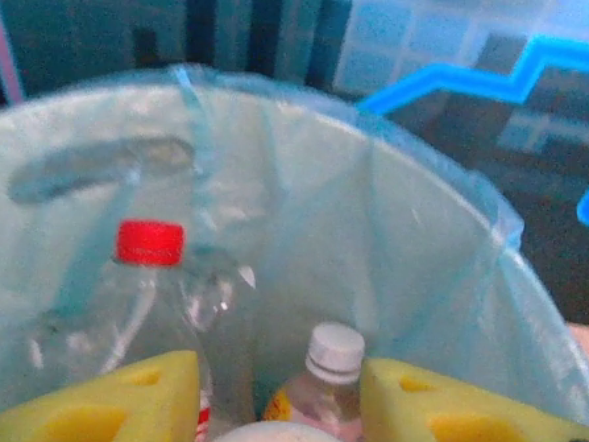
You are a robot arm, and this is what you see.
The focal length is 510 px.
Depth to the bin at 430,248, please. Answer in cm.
The camera is 21.4 centimeters from the bin at 430,248.
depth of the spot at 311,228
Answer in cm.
I'd estimate 25.8 centimeters.
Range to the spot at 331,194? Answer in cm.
I'd estimate 24.2 centimeters.
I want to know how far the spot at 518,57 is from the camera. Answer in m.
Its depth is about 0.332 meters.
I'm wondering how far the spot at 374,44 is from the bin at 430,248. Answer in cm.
Somewhere around 17.6 centimeters.
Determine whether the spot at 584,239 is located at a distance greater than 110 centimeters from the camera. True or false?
false
